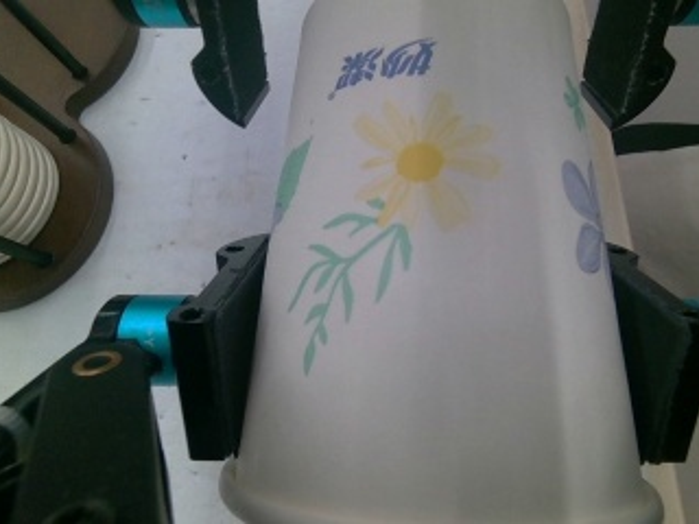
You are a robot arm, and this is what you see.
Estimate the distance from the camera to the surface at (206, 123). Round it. 25 centimetres, roughly.
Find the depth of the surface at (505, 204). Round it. About 7 centimetres from the camera.
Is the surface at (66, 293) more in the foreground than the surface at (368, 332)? Nope.
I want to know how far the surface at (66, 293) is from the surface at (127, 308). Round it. About 17 centimetres.
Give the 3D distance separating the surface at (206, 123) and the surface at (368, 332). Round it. Around 21 centimetres, point to point.
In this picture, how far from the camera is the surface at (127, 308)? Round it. The depth is 8 centimetres.
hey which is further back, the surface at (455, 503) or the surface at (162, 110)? The surface at (162, 110) is further.
